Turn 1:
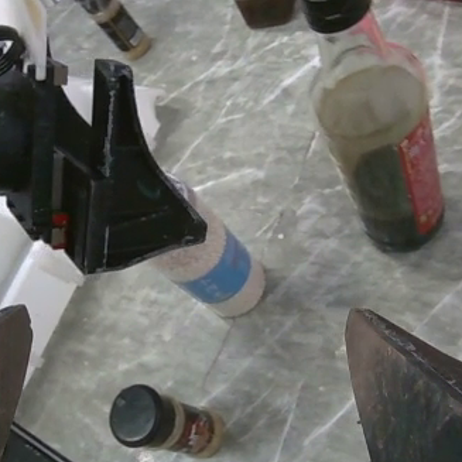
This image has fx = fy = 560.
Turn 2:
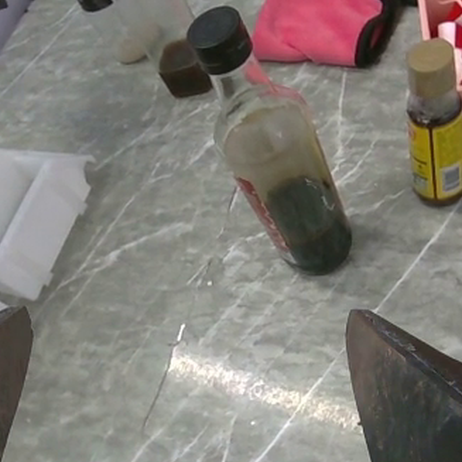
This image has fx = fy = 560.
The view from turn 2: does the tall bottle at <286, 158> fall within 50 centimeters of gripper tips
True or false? True.
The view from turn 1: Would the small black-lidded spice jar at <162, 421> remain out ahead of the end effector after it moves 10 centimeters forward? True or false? False.
